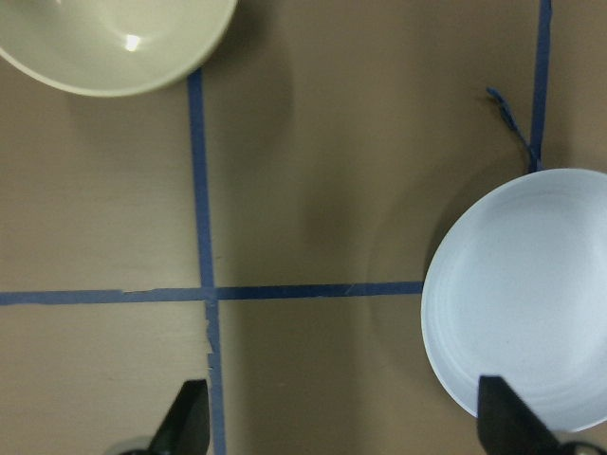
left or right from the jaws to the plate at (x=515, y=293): right
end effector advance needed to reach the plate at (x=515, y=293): 177 millimetres
